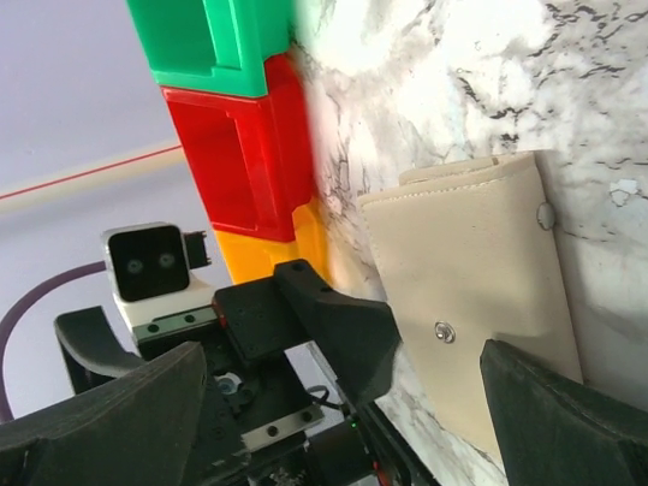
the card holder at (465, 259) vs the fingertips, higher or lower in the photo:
Higher.
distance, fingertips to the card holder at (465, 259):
5 cm.
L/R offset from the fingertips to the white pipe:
24 cm left.
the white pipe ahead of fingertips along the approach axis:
33 cm.
